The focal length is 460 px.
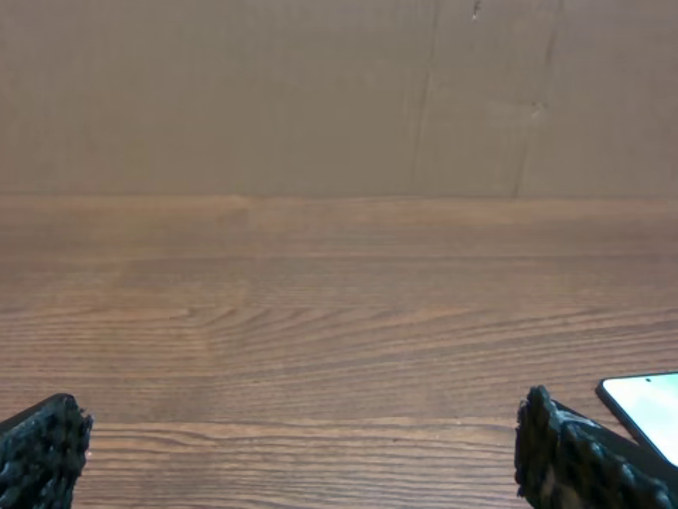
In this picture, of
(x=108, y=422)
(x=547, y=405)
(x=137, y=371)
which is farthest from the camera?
(x=137, y=371)

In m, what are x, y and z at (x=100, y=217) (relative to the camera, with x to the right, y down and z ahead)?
(-0.291, -0.046, 0.541)

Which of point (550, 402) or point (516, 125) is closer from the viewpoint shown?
point (550, 402)

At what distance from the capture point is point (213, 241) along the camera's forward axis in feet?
1.647

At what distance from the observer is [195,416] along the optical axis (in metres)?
0.297

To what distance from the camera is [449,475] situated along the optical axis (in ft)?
0.896

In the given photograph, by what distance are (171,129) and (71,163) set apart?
0.469 ft

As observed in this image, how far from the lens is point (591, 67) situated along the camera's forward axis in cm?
58.0

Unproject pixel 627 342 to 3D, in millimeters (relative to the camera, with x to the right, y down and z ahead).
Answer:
(235, 72, 390)

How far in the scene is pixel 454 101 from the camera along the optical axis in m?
0.583

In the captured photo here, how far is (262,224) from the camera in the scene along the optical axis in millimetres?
545

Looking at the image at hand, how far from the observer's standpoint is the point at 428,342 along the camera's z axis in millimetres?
375

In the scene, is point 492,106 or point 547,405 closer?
point 547,405

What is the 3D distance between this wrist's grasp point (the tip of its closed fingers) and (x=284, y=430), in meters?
0.215

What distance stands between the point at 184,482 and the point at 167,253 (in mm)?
270

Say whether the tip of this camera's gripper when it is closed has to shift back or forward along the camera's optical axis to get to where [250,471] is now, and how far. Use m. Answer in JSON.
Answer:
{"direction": "forward", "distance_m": 0.171}

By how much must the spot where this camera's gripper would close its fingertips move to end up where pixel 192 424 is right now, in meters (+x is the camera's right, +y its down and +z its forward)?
(-0.087, 0.077, 0.196)

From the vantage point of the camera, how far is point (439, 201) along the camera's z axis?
623 millimetres

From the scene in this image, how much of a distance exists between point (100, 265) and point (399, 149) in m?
0.385

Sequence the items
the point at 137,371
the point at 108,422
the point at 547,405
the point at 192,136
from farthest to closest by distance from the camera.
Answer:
1. the point at 192,136
2. the point at 137,371
3. the point at 108,422
4. the point at 547,405

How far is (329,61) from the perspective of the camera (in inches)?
21.51

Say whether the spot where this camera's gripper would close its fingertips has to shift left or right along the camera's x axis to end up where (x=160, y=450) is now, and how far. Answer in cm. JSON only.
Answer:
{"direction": "left", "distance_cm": 10.2}

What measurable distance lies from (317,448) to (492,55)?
49.5 cm

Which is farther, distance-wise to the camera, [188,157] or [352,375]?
[188,157]

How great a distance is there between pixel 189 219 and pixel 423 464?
0.390 metres

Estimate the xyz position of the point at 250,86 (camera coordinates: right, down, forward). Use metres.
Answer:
(-0.108, -0.204, 0.551)

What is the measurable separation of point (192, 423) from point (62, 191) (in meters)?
0.449
